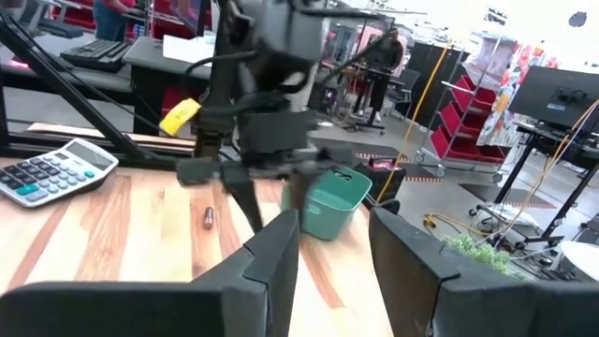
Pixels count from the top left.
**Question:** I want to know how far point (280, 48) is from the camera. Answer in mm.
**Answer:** 245mm

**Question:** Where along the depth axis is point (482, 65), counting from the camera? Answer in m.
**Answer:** 3.486m

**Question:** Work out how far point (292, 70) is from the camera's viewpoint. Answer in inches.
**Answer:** 10.3in

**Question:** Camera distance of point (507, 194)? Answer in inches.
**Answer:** 134.7in

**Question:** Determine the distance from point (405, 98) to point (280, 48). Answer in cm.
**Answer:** 559.6cm

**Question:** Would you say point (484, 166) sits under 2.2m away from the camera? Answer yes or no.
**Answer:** no

